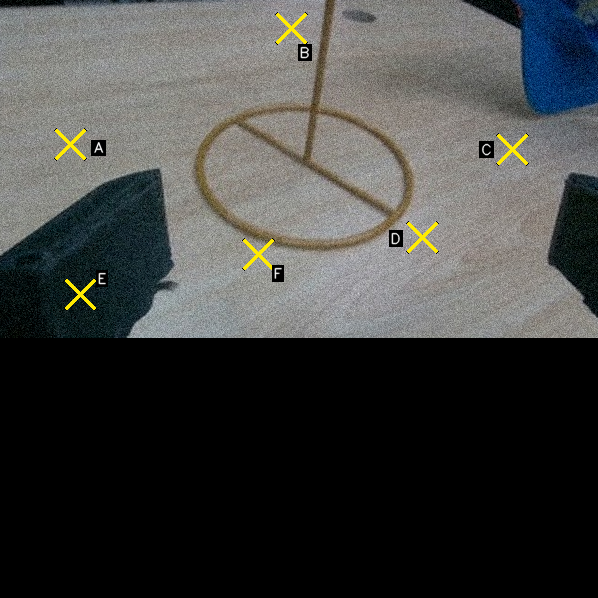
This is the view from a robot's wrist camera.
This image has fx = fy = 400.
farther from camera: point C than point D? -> Yep.
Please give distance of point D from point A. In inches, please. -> approx 10.1 inches
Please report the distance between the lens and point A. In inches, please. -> Its depth is about 11.7 inches.
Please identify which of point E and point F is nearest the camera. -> Point E, I think.
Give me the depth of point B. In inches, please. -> 20.1 inches from the camera.
